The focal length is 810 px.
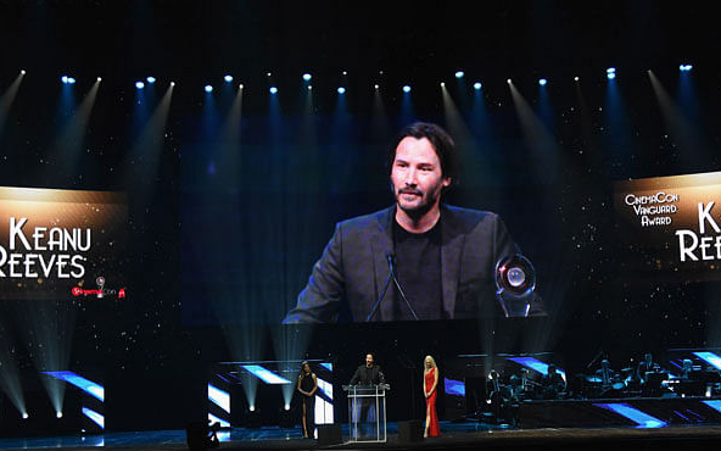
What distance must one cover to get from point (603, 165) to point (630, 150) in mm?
623

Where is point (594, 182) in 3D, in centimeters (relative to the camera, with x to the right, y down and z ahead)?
(482, -89, 1669)

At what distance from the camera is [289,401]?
646 inches

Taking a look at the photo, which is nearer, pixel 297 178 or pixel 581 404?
pixel 581 404

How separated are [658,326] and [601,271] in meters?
1.55

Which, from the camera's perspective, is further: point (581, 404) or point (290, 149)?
point (290, 149)

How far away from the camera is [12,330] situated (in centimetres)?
1591

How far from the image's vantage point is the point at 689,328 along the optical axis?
52.8 feet

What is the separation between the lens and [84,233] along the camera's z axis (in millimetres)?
16174

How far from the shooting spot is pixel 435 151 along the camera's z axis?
646 inches

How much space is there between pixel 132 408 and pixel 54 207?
432 centimetres

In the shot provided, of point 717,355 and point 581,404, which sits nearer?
point 581,404

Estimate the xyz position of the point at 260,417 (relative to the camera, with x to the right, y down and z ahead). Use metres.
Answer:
(-2.03, 3.88, 16.43)

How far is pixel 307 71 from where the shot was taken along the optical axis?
52.4 feet

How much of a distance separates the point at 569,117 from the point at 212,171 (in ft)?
24.4

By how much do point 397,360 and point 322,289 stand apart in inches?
84.9

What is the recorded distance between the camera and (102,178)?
16717 millimetres

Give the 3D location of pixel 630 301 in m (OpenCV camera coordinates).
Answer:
(5.44, 1.53, 16.34)

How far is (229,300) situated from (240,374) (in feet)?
5.06

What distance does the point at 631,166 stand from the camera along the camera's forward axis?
16623 millimetres

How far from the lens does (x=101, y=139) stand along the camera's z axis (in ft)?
55.2
